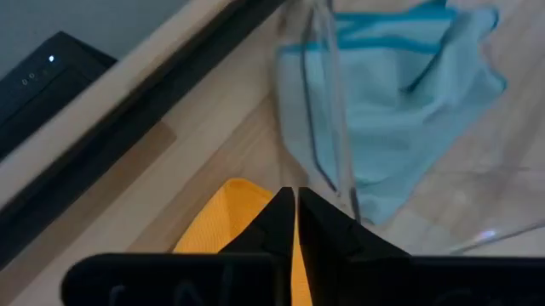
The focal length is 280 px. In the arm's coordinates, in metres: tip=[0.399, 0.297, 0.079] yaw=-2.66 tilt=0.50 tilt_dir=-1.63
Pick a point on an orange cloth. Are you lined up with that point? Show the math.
Orange cloth: pixel (237, 203)
Going straight down, the gripper lands at: (256, 192)
Offset right in the picture ~ -0.014 m
Offset up in the picture ~ -0.006 m
Picture right, in the arm's axes = (cos(yaw), sin(yaw)) = (cos(-2.66), sin(-2.66)) = (-0.886, -0.463)
Picture up, in the arm's axes = (-sin(yaw), cos(yaw)) = (0.463, -0.886)
Move = offset right * picture right + offset up * picture up = -0.014 * (-0.886, -0.463) + (-0.006) * (0.463, -0.886) = (0.010, 0.012) m
Goal = tip + move = (0.399, 0.297) + (0.010, 0.012) = (0.409, 0.309) m
Length of the move = sqrt(0.010**2 + 0.012**2) = 0.016 m
Lined up (within 0.02 m)? 0.016 < 0.02, so yes
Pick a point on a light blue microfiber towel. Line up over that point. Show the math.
Light blue microfiber towel: pixel (422, 85)
Going straight down, the gripper lands at: (256, 192)
Offset right in the picture ~ 0.131 m
Offset up in the picture ~ 0.082 m
Picture right, in the arm's axes = (cos(yaw), sin(yaw)) = (cos(-2.66), sin(-2.66)) = (-0.886, -0.463)
Picture up, in the arm's axes = (-sin(yaw), cos(yaw)) = (0.463, -0.886)
Move = offset right * picture right + offset up * picture up = 0.131 * (-0.886, -0.463) + 0.082 * (0.463, -0.886) = (-0.078, -0.133) m
Goal = tip + move = (0.399, 0.297) + (-0.078, -0.133) = (0.321, 0.164) m
Length of the move = sqrt((-0.078)**2 + (-0.133)**2) = 0.154 m
Lined up already (within 0.02 m)? 0.154 >= 0.02, so no
